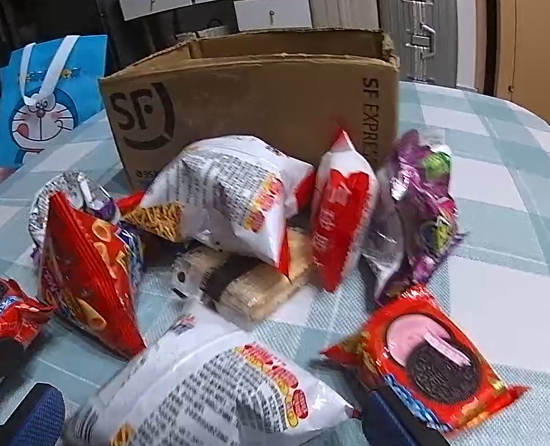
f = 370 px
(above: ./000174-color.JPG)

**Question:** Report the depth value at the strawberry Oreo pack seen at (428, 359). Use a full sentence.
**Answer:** The strawberry Oreo pack seen at (428, 359) has a depth from the camera of 13.7 cm.

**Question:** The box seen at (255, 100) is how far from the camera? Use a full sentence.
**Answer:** The range from the camera to the box seen at (255, 100) is 22.6 cm.

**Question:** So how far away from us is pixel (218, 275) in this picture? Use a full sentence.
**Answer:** The depth of pixel (218, 275) is 19.8 cm.

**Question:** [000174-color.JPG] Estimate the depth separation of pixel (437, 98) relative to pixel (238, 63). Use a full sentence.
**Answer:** The additional distance from the camera to pixel (437, 98), beyond pixel (238, 63), is 29.3 cm.

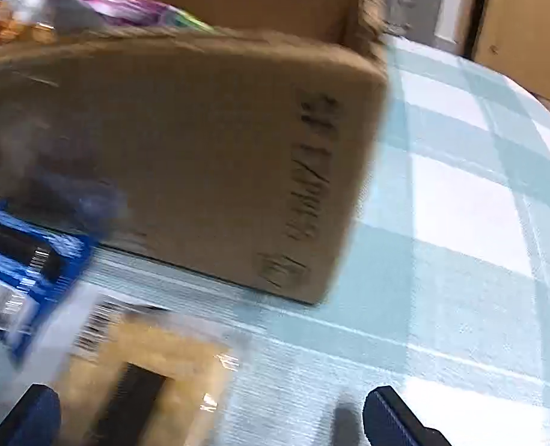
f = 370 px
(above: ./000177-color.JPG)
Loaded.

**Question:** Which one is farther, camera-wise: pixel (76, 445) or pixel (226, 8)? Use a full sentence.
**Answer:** Seen from the camera, of pixel (76, 445) and pixel (226, 8) the further one is pixel (226, 8).

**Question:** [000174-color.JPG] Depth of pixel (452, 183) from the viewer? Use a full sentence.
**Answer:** Along the camera's viewing axis, pixel (452, 183) is 30.0 cm out.

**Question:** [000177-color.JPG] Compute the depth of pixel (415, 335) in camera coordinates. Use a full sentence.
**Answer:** In camera coordinates, pixel (415, 335) has a depth of 15.2 cm.

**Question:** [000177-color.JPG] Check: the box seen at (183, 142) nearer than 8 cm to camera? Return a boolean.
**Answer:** False

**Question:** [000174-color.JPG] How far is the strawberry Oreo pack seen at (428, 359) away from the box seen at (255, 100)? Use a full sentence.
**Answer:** The distance separating the strawberry Oreo pack seen at (428, 359) and the box seen at (255, 100) is roughly 17.6 cm.

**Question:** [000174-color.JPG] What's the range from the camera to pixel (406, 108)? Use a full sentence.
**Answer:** Looking through the camera, pixel (406, 108) is about 46.0 cm away.

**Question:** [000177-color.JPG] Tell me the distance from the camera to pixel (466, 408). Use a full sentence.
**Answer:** The estimated depth of pixel (466, 408) from the camera is 13.0 cm.

